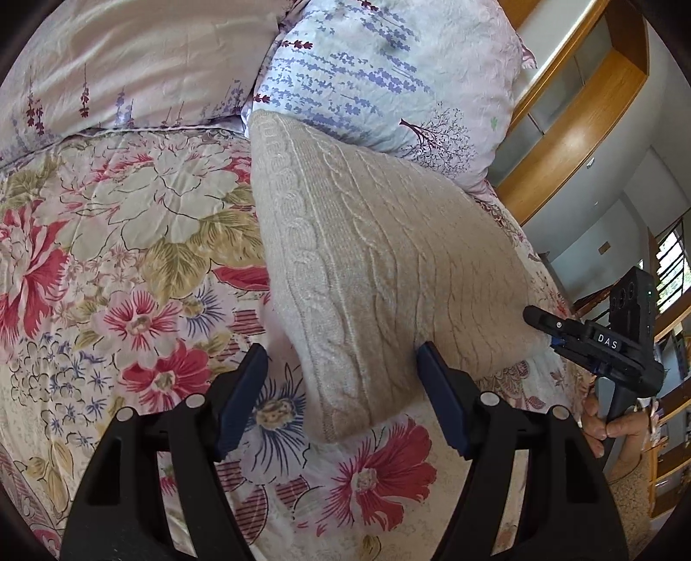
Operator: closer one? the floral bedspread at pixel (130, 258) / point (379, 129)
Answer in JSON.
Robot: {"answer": "floral bedspread at pixel (130, 258)"}
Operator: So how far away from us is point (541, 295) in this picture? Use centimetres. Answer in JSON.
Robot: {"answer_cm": 33.7}
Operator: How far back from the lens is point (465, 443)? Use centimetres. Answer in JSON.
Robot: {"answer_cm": 6.1}
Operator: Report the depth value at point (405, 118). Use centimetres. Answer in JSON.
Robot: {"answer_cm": 24.8}
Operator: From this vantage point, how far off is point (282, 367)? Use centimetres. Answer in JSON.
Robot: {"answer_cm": 12.3}
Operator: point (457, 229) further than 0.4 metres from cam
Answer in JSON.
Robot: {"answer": false}
